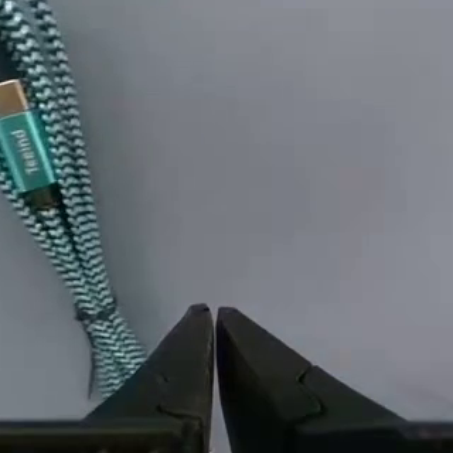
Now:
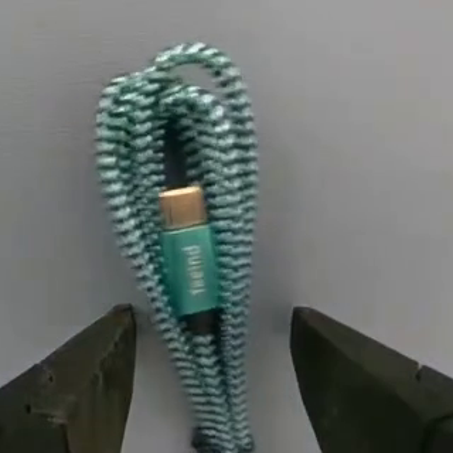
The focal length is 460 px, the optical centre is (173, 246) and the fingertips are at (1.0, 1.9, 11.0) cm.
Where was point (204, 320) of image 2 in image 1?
[43, 197]
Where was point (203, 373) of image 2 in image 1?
[54, 243]
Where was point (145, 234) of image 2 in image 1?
out of view
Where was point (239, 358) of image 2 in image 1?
[87, 228]
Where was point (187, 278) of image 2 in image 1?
[20, 159]
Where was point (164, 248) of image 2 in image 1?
out of view
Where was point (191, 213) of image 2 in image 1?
[13, 102]
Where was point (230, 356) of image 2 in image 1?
[73, 225]
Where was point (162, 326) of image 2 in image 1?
[13, 205]
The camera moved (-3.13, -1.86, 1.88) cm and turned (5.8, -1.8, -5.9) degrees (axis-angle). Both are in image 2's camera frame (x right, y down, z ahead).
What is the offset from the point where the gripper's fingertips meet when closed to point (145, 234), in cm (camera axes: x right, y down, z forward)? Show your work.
In image 1: out of view, so can't triangulate
Depth ≈ 9.4 cm
Right of the camera = (x − centre x) × depth ÷ focal length = (145 − 173) × 9.4 ÷ 460 = -0.6 cm
Down from the camera = (y − centre y) × depth ÷ focal length = (234 − 246) × 9.4 ÷ 460 = -0.2 cm
Offset = (right, down, depth) − fingertips = (-0.6, -0.2, 9.4) − (1.0, 1.9, 11.0) = (-1.6, -2.1, -1.6) cm
Between the fingers? no
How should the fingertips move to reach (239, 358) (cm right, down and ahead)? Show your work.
In image 1: (87, 228)
Lens distortion: small
With the camera's turn undone = (87, 228) rotated by (-5.8, 1.8, 5.9) degrees = (102, 267)
Shift in x = 102 − 239 = -137 px
Pixels from centre = 102 − 173 = -71 px
Depth = (focal length × move right − pixels from centre × move ahead) ÷ shift = (460 × (-3.13) − (-71) × 1.88) ÷ (-137) = (-1439.8 − (-133.48)) ÷ (-137) = -1306.32 ÷ (-137) = 9.5 cm
Right of the camera = (x − centre x) × depth ÷ focal length = (239 − 173) × 9.5 ÷ 460 = 1.4 cm
Down from the camera = (y − centre y) × depth ÷ focal length = (358 − 246) × 9.5 ÷ 460 = 2.3 cm
Offset = (right, down, depth) − fingertips = (1.4, 2.3, 9.5) − (1.0, 1.9, 11.0) = (0.4, 0.4, -1.5) cm
Between the fingers? yes
